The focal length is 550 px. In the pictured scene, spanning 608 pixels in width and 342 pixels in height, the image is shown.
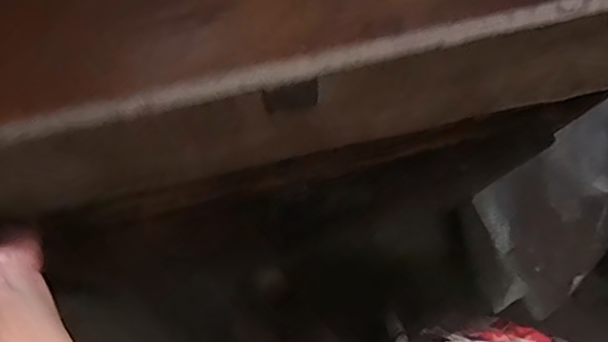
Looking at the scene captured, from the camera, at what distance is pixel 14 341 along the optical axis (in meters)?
0.374

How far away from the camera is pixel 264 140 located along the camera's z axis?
0.491 m

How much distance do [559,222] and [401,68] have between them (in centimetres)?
72.6

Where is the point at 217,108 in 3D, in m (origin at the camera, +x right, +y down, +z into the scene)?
(-0.071, -0.051, 0.448)

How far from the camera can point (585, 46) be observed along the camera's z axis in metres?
0.500

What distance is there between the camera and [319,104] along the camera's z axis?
472 mm

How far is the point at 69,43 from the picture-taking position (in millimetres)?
684

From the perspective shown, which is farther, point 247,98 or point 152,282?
point 152,282

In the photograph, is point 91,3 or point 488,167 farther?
point 488,167

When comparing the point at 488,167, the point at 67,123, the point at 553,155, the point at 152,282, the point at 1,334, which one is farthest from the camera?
the point at 152,282

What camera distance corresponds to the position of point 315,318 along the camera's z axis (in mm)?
1009

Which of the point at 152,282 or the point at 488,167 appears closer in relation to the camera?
the point at 488,167

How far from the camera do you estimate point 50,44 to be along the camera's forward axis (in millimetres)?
678

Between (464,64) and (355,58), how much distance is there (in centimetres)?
10.1

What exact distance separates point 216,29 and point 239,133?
143 mm

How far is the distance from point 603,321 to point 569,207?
1.599 ft

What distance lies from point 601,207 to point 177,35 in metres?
0.787

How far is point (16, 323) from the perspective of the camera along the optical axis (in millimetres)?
385

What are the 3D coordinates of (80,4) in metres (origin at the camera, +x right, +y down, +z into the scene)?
(-0.279, -0.207, 0.679)

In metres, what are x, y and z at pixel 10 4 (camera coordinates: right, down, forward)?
(-0.358, -0.202, 0.656)

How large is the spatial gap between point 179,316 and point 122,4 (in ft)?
2.183

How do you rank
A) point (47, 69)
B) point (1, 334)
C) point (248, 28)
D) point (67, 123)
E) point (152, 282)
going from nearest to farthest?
point (1, 334) → point (67, 123) → point (248, 28) → point (47, 69) → point (152, 282)

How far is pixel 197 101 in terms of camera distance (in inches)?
17.13
